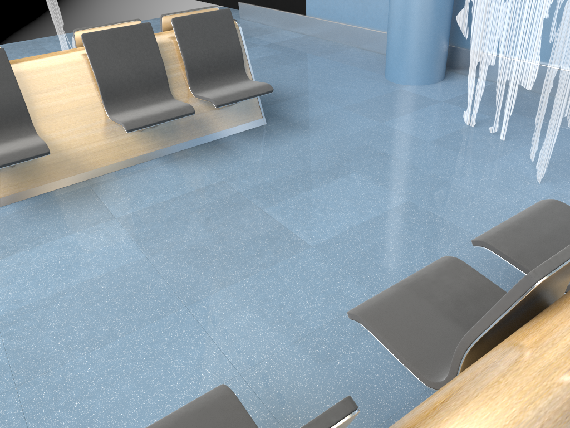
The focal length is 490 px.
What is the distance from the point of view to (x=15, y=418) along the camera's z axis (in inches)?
71.8

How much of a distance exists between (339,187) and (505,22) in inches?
63.1

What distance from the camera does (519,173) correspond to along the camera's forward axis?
319 centimetres

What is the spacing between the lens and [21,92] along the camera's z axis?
3183 millimetres

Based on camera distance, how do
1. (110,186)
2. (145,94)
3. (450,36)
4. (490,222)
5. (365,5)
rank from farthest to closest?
(365,5) > (450,36) > (145,94) > (110,186) > (490,222)

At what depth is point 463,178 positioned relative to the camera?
10.4ft

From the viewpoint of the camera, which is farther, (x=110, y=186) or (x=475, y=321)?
(x=110, y=186)

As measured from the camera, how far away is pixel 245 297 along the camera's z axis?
2.32 meters

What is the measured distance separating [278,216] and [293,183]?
412 mm

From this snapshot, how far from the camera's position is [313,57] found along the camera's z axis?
5837mm

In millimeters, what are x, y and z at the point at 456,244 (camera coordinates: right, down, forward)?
(896, 161, 2576)

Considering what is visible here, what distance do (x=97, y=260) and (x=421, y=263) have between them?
1.69m

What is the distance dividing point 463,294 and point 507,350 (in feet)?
2.33

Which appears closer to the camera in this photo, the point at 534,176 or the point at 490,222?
the point at 490,222

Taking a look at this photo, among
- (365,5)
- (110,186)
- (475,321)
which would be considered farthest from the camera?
(365,5)

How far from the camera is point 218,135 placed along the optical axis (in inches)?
154

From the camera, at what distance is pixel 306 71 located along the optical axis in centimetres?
535

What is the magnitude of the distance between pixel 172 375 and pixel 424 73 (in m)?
3.81

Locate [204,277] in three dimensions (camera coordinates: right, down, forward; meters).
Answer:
(-0.40, 0.32, 2.46)

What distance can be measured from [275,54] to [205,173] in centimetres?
310

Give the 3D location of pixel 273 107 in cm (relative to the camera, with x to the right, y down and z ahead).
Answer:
(-11, -96, 446)

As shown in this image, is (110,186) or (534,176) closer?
(534,176)

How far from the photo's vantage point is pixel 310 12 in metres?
6.63
